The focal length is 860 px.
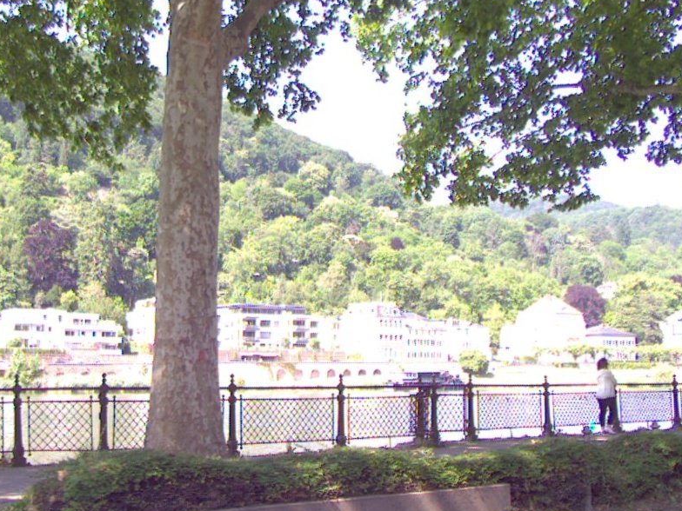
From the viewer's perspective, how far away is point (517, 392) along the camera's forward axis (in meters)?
19.4

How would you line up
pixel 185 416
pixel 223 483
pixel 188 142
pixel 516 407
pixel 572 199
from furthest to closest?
pixel 572 199 > pixel 516 407 > pixel 188 142 > pixel 185 416 > pixel 223 483

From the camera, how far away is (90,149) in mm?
16617

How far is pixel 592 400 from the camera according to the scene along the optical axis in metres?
21.1

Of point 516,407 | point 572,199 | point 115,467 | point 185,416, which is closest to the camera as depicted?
point 115,467

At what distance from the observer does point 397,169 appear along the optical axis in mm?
21689

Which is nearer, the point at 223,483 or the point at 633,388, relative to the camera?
the point at 223,483

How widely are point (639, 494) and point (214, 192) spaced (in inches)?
220

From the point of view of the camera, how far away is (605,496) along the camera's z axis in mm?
9682

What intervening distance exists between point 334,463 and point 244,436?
257 inches

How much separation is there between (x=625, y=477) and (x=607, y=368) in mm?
11559

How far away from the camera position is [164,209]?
904 cm

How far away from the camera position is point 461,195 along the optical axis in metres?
24.1

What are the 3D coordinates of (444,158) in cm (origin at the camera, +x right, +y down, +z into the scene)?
(251, -236, 2338)

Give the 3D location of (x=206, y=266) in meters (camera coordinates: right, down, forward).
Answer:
(-1.44, 0.10, 9.12)

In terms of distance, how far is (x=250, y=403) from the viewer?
1377cm

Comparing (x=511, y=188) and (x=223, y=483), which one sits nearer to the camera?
(x=223, y=483)

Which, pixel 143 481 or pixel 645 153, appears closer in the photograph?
pixel 143 481

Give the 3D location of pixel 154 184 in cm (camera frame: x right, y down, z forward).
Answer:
(-200, -75, 912)

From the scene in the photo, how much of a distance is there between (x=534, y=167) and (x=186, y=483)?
19387 mm

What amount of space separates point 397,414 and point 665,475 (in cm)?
610

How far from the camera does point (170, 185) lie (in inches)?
358

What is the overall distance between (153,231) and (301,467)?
3.20 m
